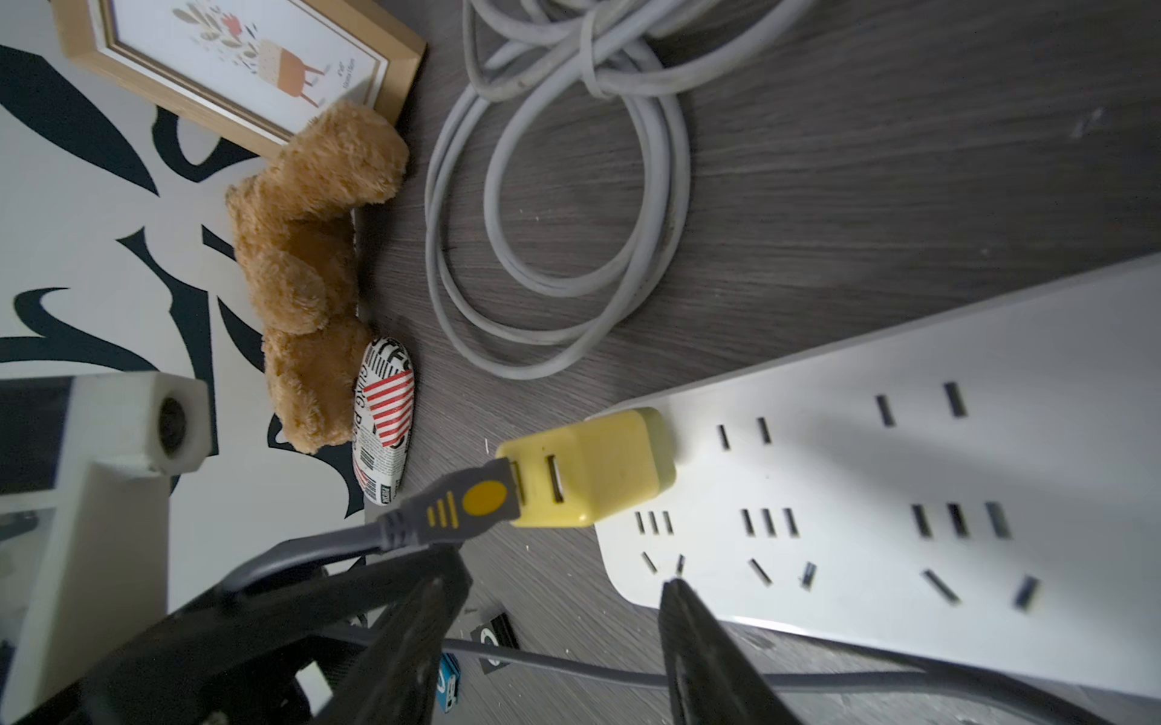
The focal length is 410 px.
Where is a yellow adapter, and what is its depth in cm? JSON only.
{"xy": [594, 466], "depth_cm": 11.6}
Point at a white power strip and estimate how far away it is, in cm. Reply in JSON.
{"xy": [913, 496], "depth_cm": 9.5}
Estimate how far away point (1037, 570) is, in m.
0.082
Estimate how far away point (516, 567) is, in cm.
26.3
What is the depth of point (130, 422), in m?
0.120
